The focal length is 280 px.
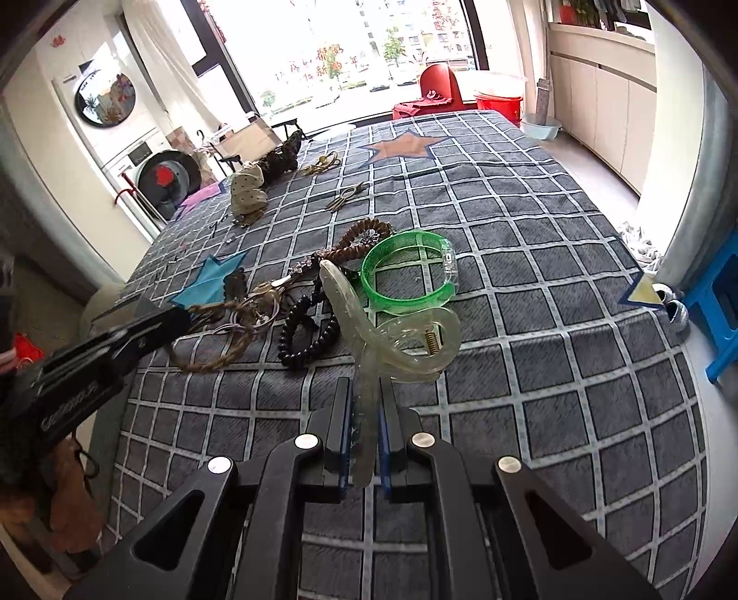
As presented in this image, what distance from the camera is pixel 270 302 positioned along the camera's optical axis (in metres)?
0.235

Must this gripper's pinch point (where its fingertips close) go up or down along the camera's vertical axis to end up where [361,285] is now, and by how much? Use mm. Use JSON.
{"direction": "up", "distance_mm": 60}

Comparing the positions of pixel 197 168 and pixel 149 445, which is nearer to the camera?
pixel 149 445

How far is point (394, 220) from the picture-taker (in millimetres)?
262

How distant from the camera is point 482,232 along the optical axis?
0.220 metres

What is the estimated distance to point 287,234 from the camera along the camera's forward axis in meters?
0.304

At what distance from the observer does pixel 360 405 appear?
4.41 inches

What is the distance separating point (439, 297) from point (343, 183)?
233 mm

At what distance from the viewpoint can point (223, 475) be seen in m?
0.061

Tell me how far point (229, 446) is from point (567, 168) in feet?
5.848

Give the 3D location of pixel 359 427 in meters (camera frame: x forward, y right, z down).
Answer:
(0.112, -0.001, 0.047)

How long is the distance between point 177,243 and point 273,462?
1.670 ft

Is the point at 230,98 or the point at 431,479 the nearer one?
the point at 431,479

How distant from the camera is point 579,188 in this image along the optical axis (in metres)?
0.220

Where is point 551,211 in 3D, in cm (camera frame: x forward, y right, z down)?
(21.3, 18.2, -9.9)

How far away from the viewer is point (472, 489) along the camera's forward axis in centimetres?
6.2

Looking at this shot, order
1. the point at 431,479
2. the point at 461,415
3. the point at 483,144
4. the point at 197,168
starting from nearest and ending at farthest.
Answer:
the point at 431,479 < the point at 461,415 < the point at 483,144 < the point at 197,168

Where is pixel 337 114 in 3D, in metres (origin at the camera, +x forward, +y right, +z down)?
(1.759, -0.176, -1.526)

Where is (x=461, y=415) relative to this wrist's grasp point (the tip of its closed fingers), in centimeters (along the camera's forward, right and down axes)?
(1.5, 5.5, 1.9)

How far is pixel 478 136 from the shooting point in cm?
34.4

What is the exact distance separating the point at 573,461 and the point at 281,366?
7.93 inches

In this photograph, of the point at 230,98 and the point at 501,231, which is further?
the point at 230,98

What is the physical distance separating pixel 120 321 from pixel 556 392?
47.9cm

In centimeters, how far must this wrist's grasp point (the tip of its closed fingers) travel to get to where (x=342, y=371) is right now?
5.6

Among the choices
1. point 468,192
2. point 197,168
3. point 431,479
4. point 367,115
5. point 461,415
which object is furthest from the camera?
point 367,115

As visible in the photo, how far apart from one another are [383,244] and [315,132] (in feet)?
6.720

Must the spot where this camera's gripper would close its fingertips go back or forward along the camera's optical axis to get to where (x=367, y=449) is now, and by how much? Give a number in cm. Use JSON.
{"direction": "back", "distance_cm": 1.8}
